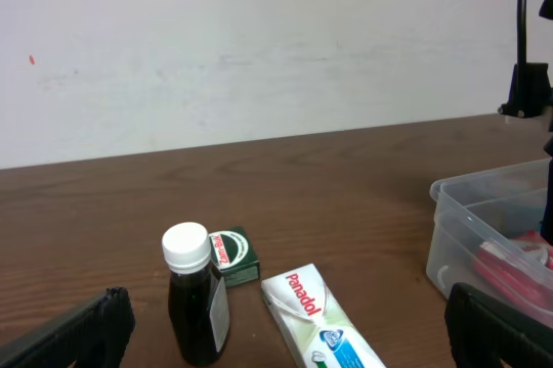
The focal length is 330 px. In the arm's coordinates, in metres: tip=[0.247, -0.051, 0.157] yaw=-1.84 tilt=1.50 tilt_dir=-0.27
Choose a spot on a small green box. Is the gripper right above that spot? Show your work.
Small green box: at (234, 256)
Spot straight below the gripper: below the picture
Gap right in the picture: about -0.045 m
Gap up in the picture: about 0.177 m
Picture right, in the arm's axes = (cos(yaw), sin(yaw)) = (cos(-1.84), sin(-1.84)) = (-0.266, -0.964)
Picture up, in the arm's axes = (-sin(yaw), cos(yaw)) = (0.964, -0.266)
Move = gap right * picture right + gap up * picture up = -0.045 * (-0.266, -0.964) + 0.177 * (0.964, -0.266) = (0.183, -0.004) m
Target = tip + move = (0.247, -0.051) + (0.183, -0.004) = (0.430, -0.055) m
Length of the move = sqrt(0.183^2 + (-0.004)^2) = 0.183 m
Lined up (within 0.02 m)? 0.183 >= 0.02, so no
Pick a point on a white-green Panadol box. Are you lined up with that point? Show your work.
White-green Panadol box: at (327, 346)
Spot straight below the gripper: below the picture
Gap right in the picture: about 0.033 m
Gap up in the picture: about 0.077 m
Picture right, in the arm's axes = (cos(yaw), sin(yaw)) = (cos(-1.84), sin(-1.84)) = (-0.266, -0.964)
Picture up, in the arm's axes = (-sin(yaw), cos(yaw)) = (0.964, -0.266)
Move = gap right * picture right + gap up * picture up = 0.033 * (-0.266, -0.964) + 0.077 * (0.964, -0.266) = (0.065, -0.052) m
Target = tip + move = (0.247, -0.051) + (0.065, -0.052) = (0.312, -0.103) m
Length of the move = sqrt(0.065^2 + (-0.052)^2) = 0.083 m
Lined up (within 0.02 m)? 0.083 >= 0.02, so no
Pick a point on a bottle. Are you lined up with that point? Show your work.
Bottle: at (198, 303)
Spot straight below the gripper: below the picture
Gap right in the picture: about -0.054 m
Gap up in the picture: about 0.085 m
Picture right, in the arm's axes = (cos(yaw), sin(yaw)) = (cos(-1.84), sin(-1.84)) = (-0.266, -0.964)
Picture up, in the arm's axes = (-sin(yaw), cos(yaw)) = (0.964, -0.266)
Move = gap right * picture right + gap up * picture up = -0.054 * (-0.266, -0.964) + 0.085 * (0.964, -0.266) = (0.096, 0.029) m
Target = tip + move = (0.247, -0.051) + (0.096, 0.029) = (0.343, -0.022) m
Length of the move = sqrt(0.096^2 + 0.029^2) = 0.100 m
Lined up (within 0.02 m)? 0.100 >= 0.02, so no
